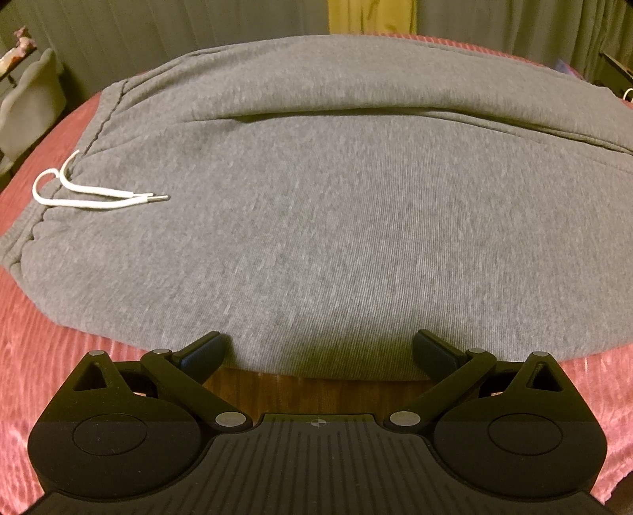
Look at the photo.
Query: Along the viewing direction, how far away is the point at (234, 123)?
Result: 22.3 cm
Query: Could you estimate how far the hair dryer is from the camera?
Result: I can't spot any hair dryer.
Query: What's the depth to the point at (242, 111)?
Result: 21.6 cm
